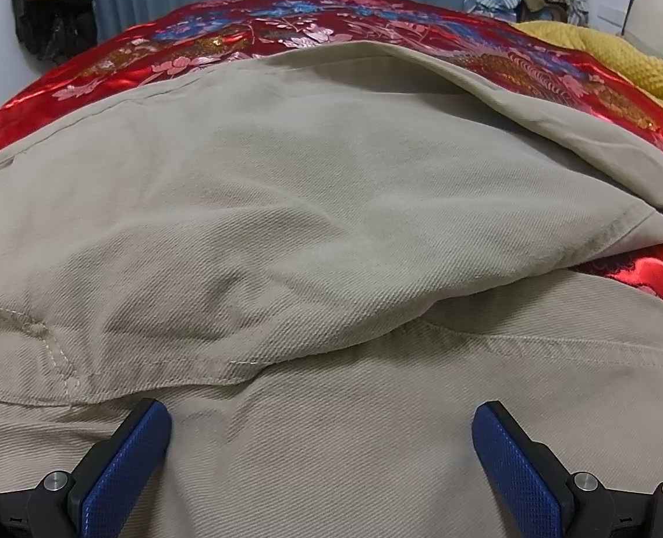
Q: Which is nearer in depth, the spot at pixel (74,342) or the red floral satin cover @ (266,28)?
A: the spot at pixel (74,342)
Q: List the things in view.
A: A beige twill garment, a shiny red floral fabric, a yellow textured cloth, two blue-padded gripper fingers, and some blurry items in the background.
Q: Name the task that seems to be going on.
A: Folding or handling a garment
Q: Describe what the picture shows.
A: Two black gripper fingers with blue pads are at the bottom edge in front of a rumpled beige garment lying on a shiny red floral cover, with a yellow cloth behind it.
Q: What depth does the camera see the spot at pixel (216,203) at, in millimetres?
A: 120 millimetres
